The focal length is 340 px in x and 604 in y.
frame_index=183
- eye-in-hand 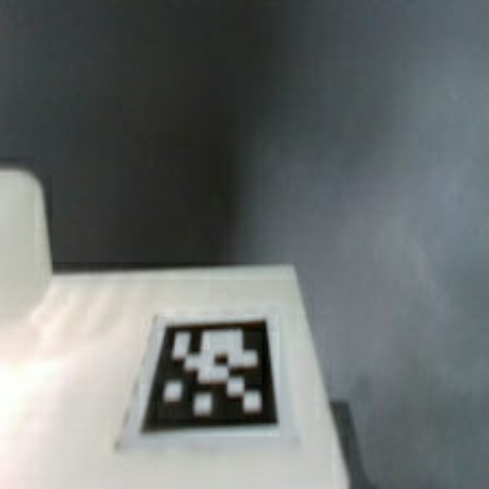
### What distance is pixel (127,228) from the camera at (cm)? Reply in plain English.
Pixel (127,228) lies at roughly 11.8 cm from the camera.

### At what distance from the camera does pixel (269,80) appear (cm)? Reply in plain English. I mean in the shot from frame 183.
From where the picture was taken, pixel (269,80) is about 10.9 cm away.

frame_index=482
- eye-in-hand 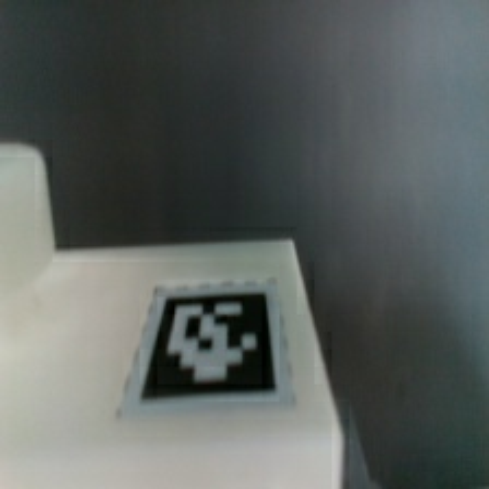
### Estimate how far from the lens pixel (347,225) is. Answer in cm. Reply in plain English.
Measured from the camera, pixel (347,225) is 15.7 cm away.

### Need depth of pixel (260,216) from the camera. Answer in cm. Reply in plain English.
From where the picture was taken, pixel (260,216) is about 15.2 cm away.

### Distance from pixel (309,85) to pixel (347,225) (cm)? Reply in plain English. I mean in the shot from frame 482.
Going straight from pixel (347,225) to pixel (309,85) covers 4.0 cm.

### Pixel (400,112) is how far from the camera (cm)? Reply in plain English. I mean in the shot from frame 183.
Pixel (400,112) lies at roughly 11.2 cm from the camera.

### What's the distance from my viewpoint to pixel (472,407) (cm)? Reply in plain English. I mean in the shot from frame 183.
The range from the camera to pixel (472,407) is 13.3 cm.

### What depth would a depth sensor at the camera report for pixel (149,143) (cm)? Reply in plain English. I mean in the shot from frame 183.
The distance between the lens and pixel (149,143) is 11.2 cm.

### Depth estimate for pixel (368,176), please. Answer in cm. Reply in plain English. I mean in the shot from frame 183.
Looking through the camera, pixel (368,176) is about 11.5 cm away.

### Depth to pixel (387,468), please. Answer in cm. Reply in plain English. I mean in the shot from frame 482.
The range from the camera to pixel (387,468) is 18.3 cm.

